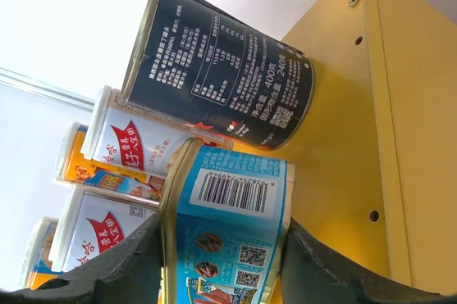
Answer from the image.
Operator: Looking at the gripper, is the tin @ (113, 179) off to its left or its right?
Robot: Left
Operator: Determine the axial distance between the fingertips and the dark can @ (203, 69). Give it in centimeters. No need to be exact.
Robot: 8 centimeters
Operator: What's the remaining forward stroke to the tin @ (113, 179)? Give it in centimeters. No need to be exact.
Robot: 14 centimeters
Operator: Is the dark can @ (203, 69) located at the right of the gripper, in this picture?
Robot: No
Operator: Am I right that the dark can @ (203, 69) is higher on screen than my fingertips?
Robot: Yes
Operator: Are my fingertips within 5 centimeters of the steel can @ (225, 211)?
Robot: Yes
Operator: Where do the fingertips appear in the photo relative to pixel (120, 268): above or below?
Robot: Above
